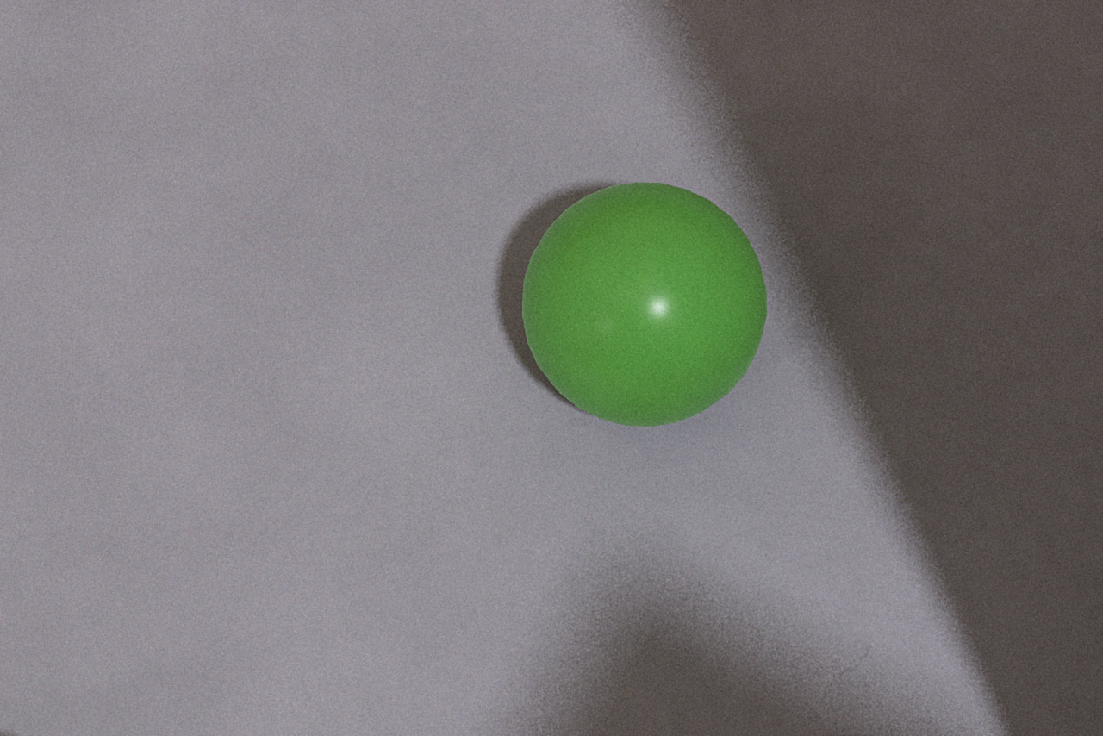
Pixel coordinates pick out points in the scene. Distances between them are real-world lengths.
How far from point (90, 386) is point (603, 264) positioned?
9.5 cm

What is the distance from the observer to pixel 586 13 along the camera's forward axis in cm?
35.6

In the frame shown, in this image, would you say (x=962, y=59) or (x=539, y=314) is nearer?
(x=539, y=314)

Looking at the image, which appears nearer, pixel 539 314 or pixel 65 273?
pixel 539 314

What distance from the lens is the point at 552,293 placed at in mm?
301

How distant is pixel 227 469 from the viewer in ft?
1.065

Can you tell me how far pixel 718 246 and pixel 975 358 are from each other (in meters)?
0.060

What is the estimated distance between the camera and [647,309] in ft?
0.965

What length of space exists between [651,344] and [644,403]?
0.46 inches

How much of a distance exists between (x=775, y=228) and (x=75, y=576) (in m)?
0.134

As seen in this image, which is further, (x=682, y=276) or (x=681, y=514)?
(x=681, y=514)

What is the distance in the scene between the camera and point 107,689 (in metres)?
0.311

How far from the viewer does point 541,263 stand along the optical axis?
305 millimetres

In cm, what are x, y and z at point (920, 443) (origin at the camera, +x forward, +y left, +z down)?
(32.7, -6.3, 1.3)

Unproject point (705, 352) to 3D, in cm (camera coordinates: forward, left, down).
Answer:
(29.8, -2.4, -0.2)

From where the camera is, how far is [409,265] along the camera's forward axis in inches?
13.30

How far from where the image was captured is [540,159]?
1.133 ft
